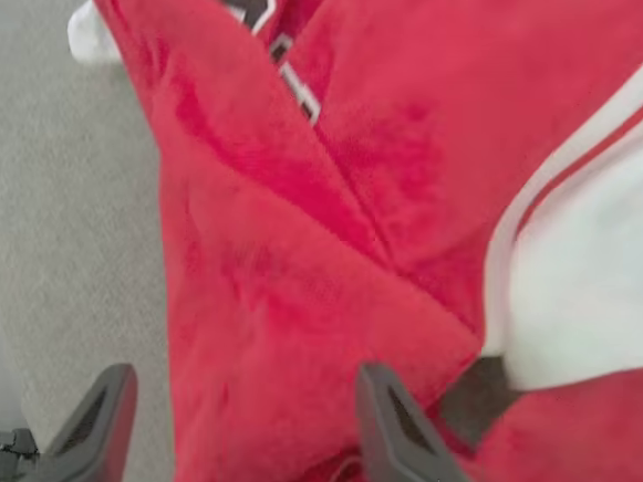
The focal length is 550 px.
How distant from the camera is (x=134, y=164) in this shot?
243mm

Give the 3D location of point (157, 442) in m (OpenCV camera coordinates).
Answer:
(-0.060, 0.075, 0.192)

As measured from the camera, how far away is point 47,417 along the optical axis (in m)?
0.206

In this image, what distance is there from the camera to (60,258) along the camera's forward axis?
0.235 metres

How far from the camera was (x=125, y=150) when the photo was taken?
0.811ft

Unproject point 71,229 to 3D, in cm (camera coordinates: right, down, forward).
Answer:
(-11.3, -0.6, 23.9)

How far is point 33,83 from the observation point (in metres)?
0.279

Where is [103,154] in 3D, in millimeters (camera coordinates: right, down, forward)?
(-102, -41, 250)

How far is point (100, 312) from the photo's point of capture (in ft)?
0.718

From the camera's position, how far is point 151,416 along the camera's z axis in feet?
0.639

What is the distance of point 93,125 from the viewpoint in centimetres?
25.8

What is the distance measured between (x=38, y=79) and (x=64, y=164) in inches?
2.40

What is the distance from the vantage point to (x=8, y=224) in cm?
25.0
